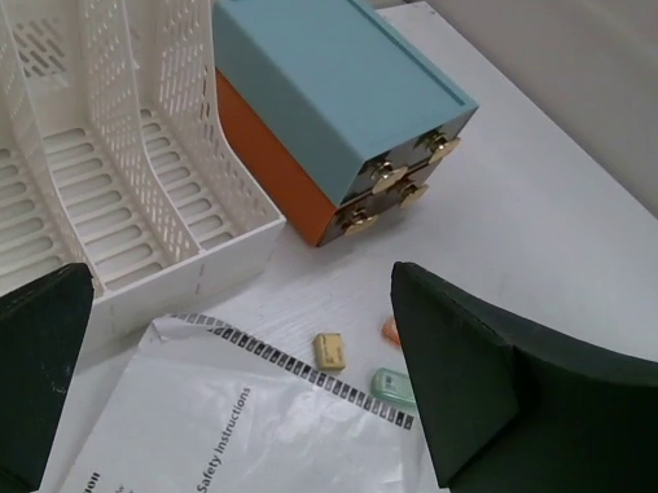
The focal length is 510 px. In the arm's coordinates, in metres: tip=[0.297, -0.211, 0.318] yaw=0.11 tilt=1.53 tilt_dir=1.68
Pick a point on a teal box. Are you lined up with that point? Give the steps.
Teal box: at (364, 113)
Going straight down, the gripper lands at: (172, 472)
Error right in the image ≈ 0.133 m
Error up in the image ≈ 0.268 m
Image right, in the arm's axes = (cos(yaw), sin(yaw)) = (cos(0.11), sin(0.11)) = (0.994, 0.110)
Image up, in the arm's axes = (-sin(yaw), cos(yaw)) = (-0.110, 0.994)
Move = error right × image right + error up × image up = 0.133 × (0.994, 0.110) + 0.268 × (-0.110, 0.994) = (0.103, 0.281) m
Target = tip + move = (0.297, -0.211) + (0.103, 0.281) = (0.400, 0.070) m
Length of the move = √(0.103² + 0.281²) = 0.299 m
Lined up (within 0.02 m)? 0.299 ≥ 0.02, so no
